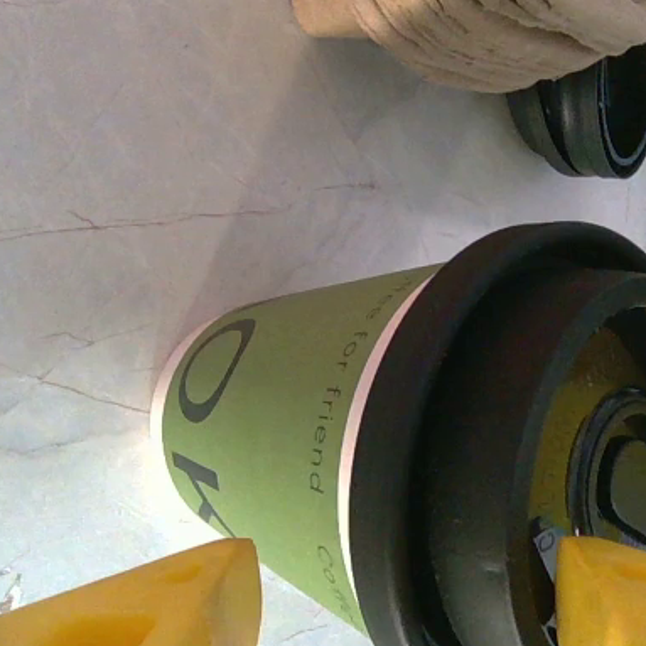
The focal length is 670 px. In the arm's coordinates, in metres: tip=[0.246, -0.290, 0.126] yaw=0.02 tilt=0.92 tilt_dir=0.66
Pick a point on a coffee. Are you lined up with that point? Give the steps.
Coffee: at (290, 422)
Going straight down, the gripper lands at: (404, 573)
Gap right in the picture ≈ 0.002 m
Gap up in the picture ≈ 0.018 m
Picture right, in the arm's axes = (cos(yaw), sin(yaw)) = (cos(0.02), sin(0.02)) = (1.000, 0.020)
Picture up, in the arm's axes = (-sin(yaw), cos(yaw)) = (-0.020, 1.000)
Move = gap right × picture right + gap up × picture up = 0.002 × (1.000, 0.020) + 0.018 × (-0.020, 1.000) = (0.002, 0.018) m
Goal = tip + move = (0.246, -0.290) + (0.002, 0.018) = (0.248, -0.272) m
Distance to move = √(0.002² + 0.018²) = 0.018 m
Lined up (within 0.02 m)? 0.018 < 0.02, so yes
